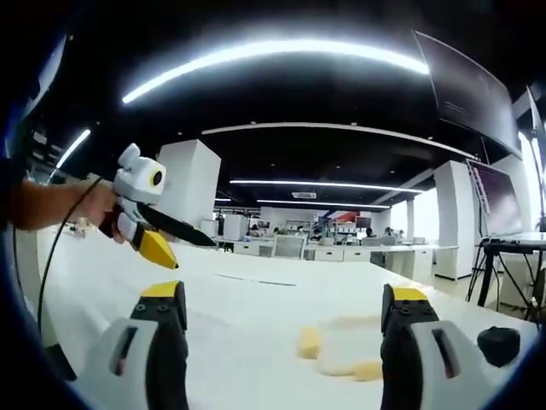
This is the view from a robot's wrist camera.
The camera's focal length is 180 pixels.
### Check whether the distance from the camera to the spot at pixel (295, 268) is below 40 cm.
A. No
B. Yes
A

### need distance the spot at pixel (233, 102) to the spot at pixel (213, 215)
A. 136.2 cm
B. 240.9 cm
B

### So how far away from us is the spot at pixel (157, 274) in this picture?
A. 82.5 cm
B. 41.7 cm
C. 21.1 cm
B

